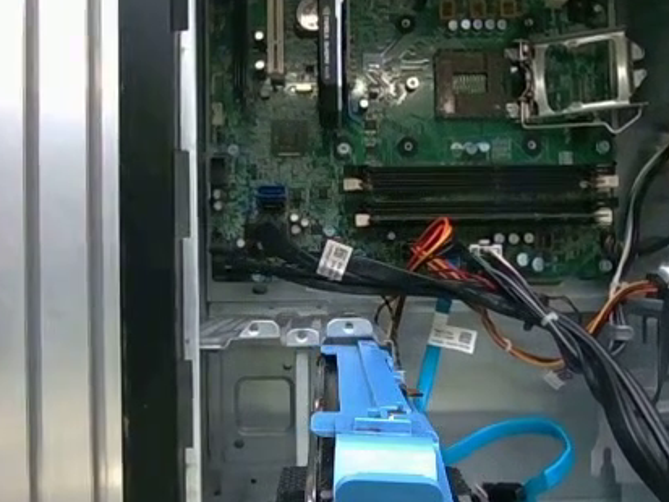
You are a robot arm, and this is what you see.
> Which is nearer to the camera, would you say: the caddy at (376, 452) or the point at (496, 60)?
The caddy at (376, 452).
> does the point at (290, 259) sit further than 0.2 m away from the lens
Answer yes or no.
Yes.
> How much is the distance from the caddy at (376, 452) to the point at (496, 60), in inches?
About 12.8 in.
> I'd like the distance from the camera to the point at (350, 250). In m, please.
About 0.309 m.
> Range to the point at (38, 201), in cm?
About 40.1 cm.
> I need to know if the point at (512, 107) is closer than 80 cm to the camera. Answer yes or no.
Yes.
